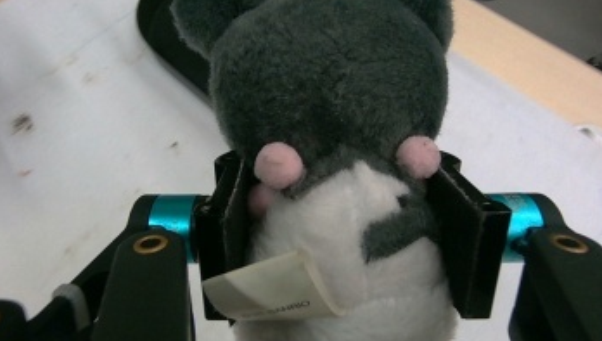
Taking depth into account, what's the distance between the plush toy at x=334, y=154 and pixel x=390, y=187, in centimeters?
1.4 cm.
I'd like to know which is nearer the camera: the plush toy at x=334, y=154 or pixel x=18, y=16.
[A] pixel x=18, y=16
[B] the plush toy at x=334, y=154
[B]
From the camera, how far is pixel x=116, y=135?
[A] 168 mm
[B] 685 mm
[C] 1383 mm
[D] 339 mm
[D]
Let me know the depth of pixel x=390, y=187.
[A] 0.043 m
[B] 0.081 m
[B]
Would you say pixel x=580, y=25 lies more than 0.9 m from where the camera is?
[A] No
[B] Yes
[B]
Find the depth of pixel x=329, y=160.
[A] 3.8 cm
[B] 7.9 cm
[B]
